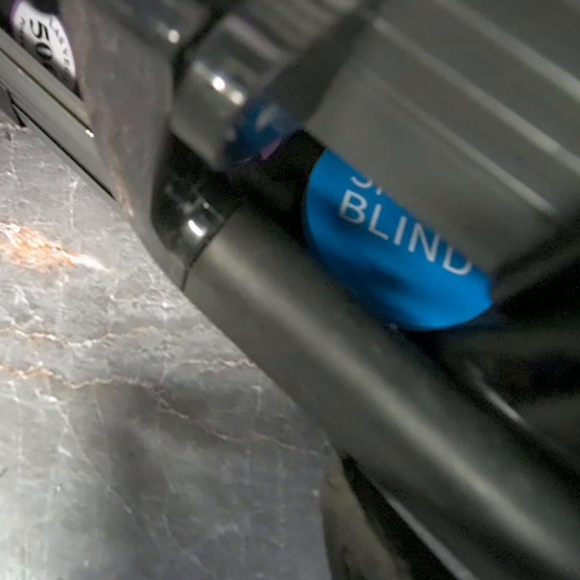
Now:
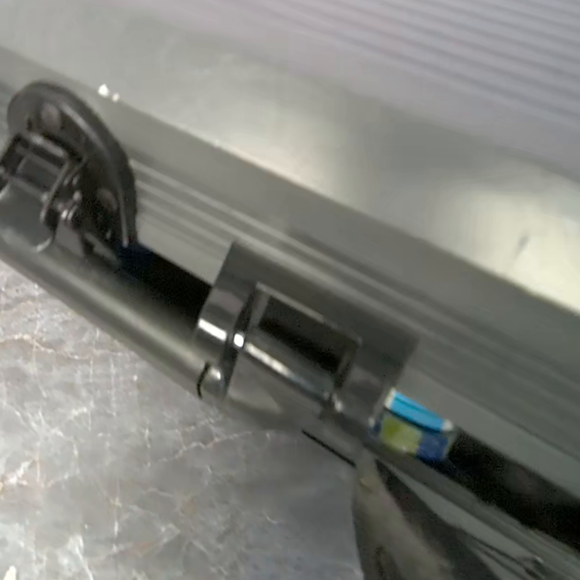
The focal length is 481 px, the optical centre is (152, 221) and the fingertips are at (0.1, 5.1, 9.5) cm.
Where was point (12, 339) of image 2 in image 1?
[124, 383]
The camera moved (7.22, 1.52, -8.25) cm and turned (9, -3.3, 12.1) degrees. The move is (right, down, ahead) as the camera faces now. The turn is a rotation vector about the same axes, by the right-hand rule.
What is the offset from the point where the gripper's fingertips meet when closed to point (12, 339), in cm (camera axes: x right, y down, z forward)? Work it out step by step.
Same point in image 1: (124, 383)
Lens distortion: small
Without the rotation = (124, 383) rotated by (-9, 3.3, -12.1) degrees = (196, 472)
Parallax in x = 196 − 12 = 184 px
Pixels from centre = 196 − 152 = 44 px
Depth = (focal length × move right − pixels from centre × move ahead) / parallax = (481 × 7.22 − 44 × (-8.25)) / 184 = (3472.82 − (-363)) / 184 = 3835.82 / 184 = 20.8 cm
Right of the camera ≈ -6.1 cm
Down from the camera ≈ 4.8 cm
From the fingertips = (right, down, depth) − fingertips = (-6.1, 4.8, 20.8) − (0.1, 5.1, 9.5) = (-6.2, -0.3, 11.3) cm
Would the fingertips close on that exact spot? no
